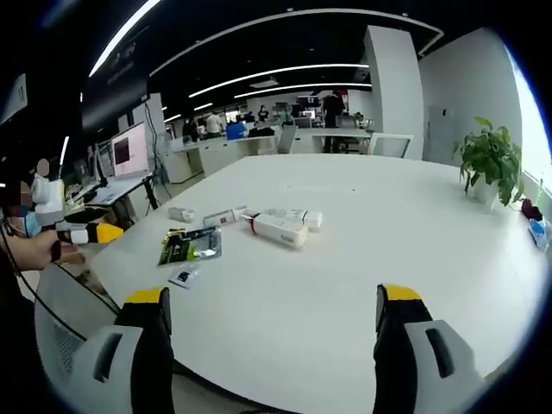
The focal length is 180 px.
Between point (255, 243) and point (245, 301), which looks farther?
point (255, 243)

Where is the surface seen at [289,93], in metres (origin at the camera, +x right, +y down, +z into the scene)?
(0.572, -3.785, 5.189)

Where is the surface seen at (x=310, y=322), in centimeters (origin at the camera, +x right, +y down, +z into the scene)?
(5.4, 15.8, 21.3)

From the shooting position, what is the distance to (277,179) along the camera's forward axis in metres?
0.75

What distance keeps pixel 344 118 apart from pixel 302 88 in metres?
2.62

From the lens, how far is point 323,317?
21.6cm

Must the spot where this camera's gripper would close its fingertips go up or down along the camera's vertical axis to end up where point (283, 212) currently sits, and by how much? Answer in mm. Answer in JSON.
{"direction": "up", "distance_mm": 43}

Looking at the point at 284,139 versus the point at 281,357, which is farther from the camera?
the point at 284,139

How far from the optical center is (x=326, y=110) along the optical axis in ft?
12.25

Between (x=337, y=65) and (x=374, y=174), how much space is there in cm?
482.3

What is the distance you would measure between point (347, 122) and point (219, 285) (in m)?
3.99

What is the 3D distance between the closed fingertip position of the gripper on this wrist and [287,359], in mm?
138

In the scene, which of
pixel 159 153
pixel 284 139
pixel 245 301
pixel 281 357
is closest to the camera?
pixel 281 357

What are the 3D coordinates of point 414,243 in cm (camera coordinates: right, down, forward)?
(30.8, 7.8, 30.1)

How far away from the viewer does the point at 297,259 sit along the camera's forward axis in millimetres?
333

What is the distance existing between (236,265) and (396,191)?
0.55 metres

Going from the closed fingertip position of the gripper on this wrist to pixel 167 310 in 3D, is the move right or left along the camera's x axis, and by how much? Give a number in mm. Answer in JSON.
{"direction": "left", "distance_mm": 72}

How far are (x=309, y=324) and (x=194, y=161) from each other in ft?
14.05

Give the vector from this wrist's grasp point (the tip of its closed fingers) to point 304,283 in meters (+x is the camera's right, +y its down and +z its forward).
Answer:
(0.041, 0.069, 0.152)

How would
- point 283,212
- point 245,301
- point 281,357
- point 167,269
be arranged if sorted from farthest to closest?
point 283,212 > point 167,269 > point 245,301 > point 281,357

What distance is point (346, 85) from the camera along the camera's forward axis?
4.41 m

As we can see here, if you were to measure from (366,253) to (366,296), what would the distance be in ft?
0.34

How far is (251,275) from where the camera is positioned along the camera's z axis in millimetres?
309

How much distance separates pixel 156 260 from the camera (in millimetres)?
361

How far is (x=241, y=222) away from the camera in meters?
0.48

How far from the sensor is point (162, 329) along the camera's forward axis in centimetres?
6.1

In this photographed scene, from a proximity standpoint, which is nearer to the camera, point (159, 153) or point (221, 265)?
point (221, 265)
